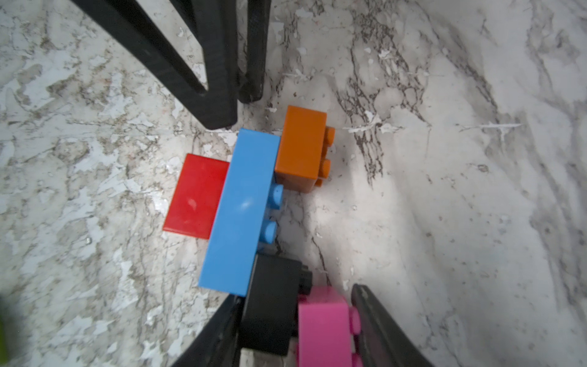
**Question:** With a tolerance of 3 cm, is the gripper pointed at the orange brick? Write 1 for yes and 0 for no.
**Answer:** 0

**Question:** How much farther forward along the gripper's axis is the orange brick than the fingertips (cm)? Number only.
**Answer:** 2.2

